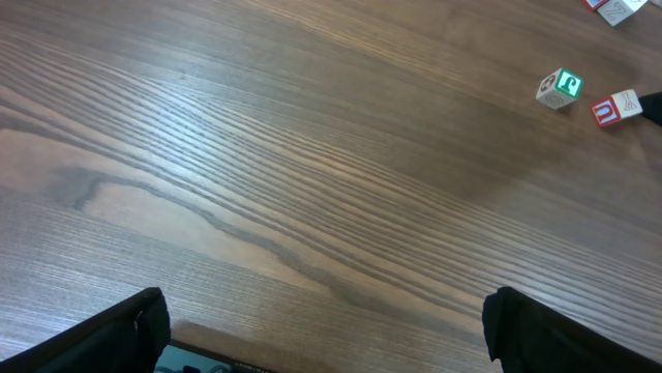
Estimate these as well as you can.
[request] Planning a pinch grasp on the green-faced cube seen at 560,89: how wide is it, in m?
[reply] Probably around 0.042 meters.
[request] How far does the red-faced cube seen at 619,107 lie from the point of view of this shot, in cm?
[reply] Looks like 37.9 centimeters.
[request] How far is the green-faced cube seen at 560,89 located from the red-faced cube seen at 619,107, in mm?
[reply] They're about 73 millimeters apart.
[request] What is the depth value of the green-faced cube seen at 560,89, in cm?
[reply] 37.4 centimeters.
